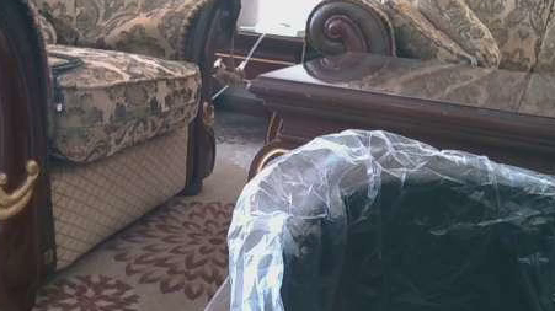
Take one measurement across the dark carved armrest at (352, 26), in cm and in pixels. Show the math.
Actual size ≈ 29.7 cm
Endpoints: (308, 26), (390, 26)
Apparent size = 390 - 308 = 82 px
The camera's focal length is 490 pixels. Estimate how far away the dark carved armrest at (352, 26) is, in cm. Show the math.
Distance = focal length × actual size / apparent size = 490 × 29.7 / 82 = 177.5 cm
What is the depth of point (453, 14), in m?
1.77
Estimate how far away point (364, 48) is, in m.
1.78
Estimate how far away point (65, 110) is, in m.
0.92
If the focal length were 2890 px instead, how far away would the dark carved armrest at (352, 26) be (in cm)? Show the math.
Distance = focal length × actual size / apparent size = 2890 × 29.7 / 82 = 1046.7 cm
